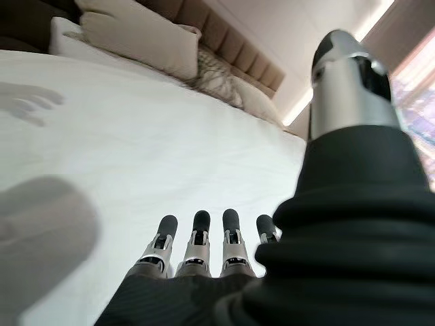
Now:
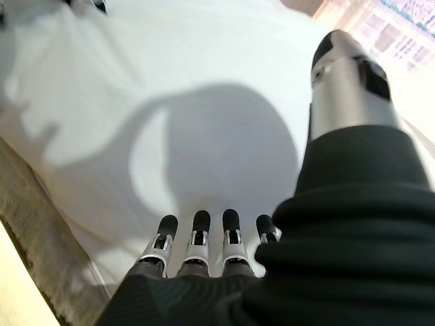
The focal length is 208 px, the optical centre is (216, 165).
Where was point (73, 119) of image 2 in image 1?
out of view
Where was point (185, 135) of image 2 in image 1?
out of view
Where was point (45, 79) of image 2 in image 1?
out of view
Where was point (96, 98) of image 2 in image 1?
out of view
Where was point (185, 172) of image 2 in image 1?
out of view
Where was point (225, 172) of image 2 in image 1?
out of view
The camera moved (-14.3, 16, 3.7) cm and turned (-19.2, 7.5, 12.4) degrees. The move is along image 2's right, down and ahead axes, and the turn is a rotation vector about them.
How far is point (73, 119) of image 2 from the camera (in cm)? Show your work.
Match in image 1: out of view, so can't triangulate
Depth ≈ 18.1 cm
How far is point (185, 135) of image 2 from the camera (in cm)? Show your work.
Match in image 1: out of view, so can't triangulate
Depth ≈ 19.2 cm
